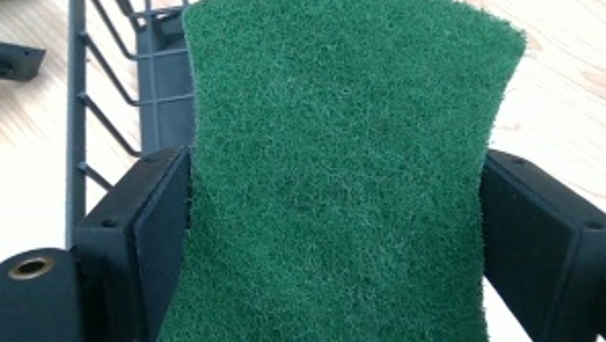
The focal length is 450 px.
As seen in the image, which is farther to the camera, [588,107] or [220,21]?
[588,107]

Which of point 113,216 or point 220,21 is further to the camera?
point 220,21

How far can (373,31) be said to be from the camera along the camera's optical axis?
0.300 ft

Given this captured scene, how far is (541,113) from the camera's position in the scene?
265 mm

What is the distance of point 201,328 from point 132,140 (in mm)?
190

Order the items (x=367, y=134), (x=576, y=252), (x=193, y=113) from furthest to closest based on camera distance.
(x=193, y=113), (x=367, y=134), (x=576, y=252)

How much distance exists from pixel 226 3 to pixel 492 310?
0.201 metres

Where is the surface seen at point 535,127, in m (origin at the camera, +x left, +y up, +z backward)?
(-0.136, 0.025, -0.262)

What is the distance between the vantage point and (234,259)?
0.090 metres

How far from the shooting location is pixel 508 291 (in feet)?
0.275

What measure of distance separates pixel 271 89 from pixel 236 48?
12mm

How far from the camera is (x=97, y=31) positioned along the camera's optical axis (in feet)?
0.932

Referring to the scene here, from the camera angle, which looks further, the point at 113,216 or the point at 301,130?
the point at 301,130

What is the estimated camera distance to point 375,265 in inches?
3.45

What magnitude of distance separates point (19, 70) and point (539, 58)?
315 millimetres

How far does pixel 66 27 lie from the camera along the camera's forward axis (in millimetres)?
285

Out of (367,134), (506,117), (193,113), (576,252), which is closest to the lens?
(576,252)

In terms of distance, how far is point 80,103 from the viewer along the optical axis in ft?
0.501

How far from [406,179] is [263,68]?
3.7 cm

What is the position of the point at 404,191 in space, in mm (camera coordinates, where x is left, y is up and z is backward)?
(-20, -4, -89)

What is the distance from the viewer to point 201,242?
93mm

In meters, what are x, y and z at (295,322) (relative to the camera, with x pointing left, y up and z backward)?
(0.001, -0.029, -0.087)

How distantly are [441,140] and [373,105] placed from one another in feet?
0.050
